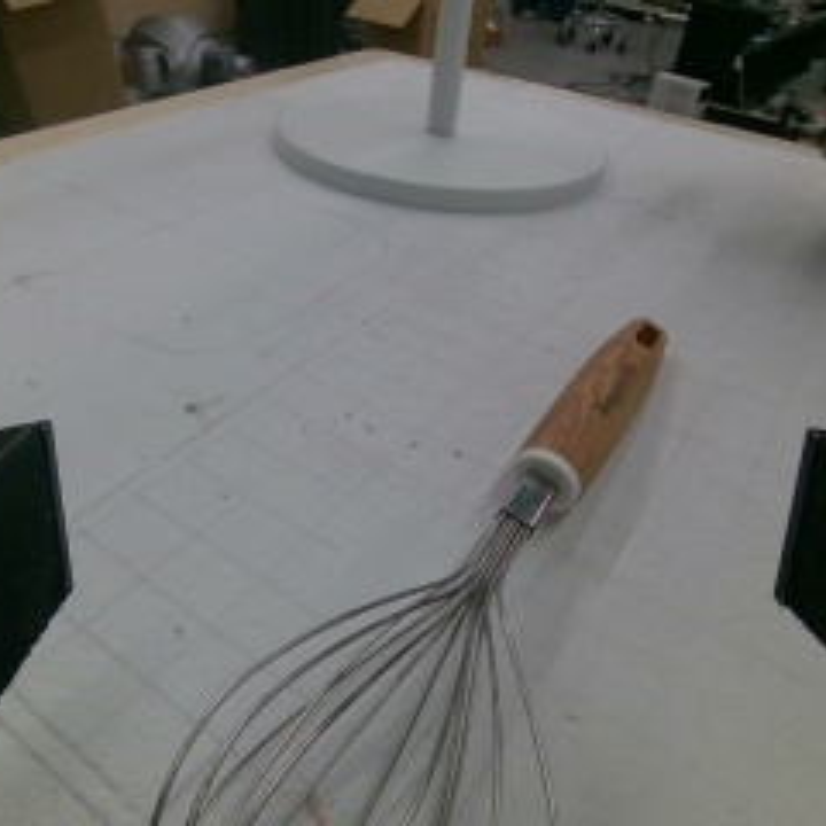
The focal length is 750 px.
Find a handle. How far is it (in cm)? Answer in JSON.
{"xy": [576, 431], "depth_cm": 21.5}
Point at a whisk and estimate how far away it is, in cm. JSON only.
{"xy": [359, 738], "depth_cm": 16.2}
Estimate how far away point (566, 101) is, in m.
0.605
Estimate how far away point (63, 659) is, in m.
0.172
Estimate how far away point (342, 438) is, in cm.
24.3
